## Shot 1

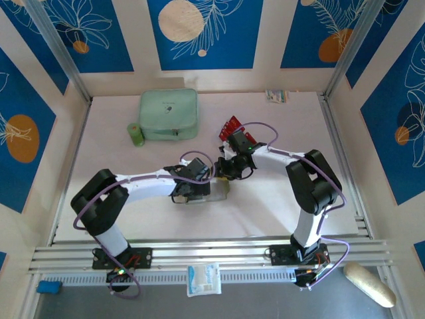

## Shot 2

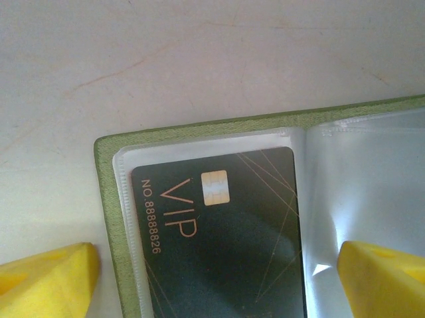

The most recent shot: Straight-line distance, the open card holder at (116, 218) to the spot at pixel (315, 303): 3.2 inches.
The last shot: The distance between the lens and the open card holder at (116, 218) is 3.7 inches.
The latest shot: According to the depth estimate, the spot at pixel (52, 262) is 3.0 inches from the camera.
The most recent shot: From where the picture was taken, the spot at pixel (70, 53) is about 3.5 inches away.
